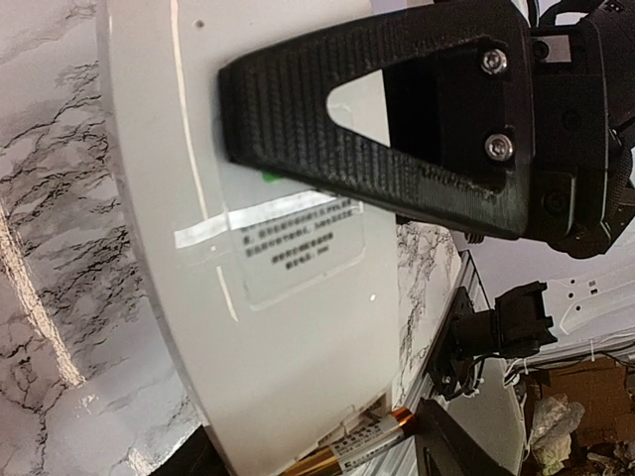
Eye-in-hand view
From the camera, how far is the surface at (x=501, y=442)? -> About 515mm.
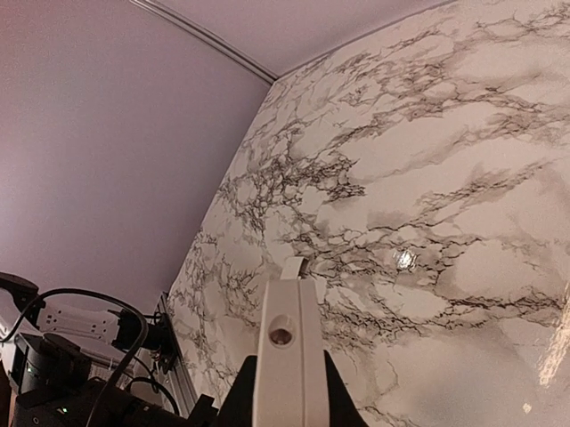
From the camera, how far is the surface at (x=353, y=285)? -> About 289mm.
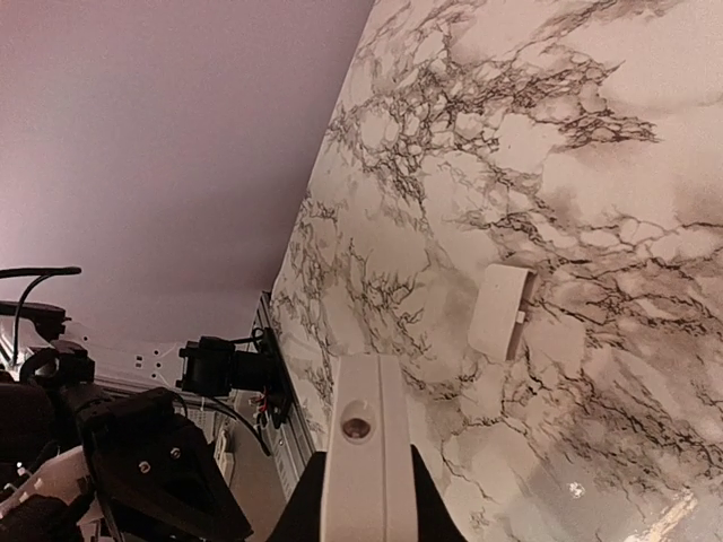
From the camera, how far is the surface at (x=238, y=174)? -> About 663mm.
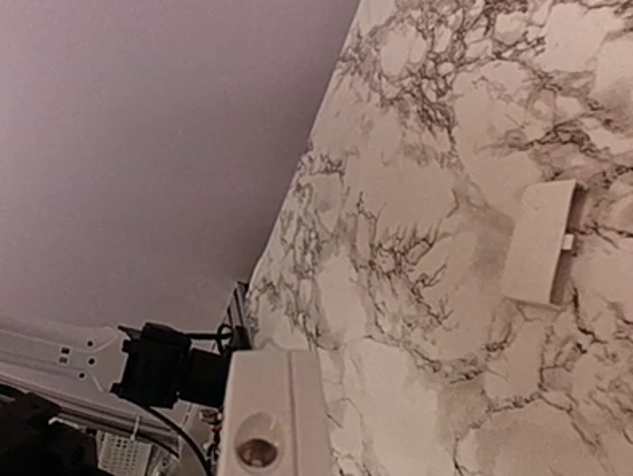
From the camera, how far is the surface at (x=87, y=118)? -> About 683mm.
